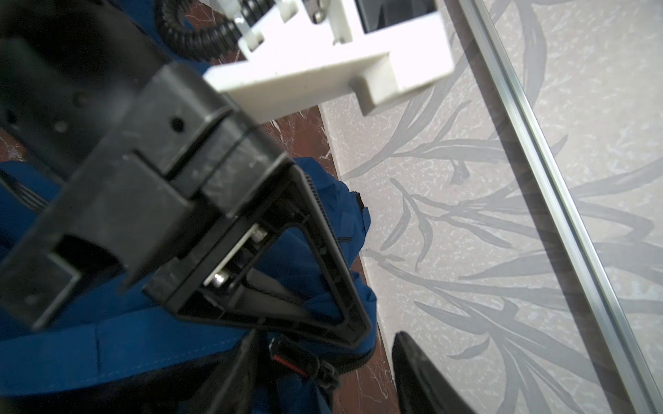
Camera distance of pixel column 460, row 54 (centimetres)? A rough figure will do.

47

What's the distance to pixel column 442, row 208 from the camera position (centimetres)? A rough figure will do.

50

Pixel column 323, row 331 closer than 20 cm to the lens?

Yes.

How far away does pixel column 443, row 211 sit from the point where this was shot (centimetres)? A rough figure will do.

50

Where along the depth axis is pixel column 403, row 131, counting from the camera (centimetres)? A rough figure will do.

55

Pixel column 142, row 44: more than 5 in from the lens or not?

No.

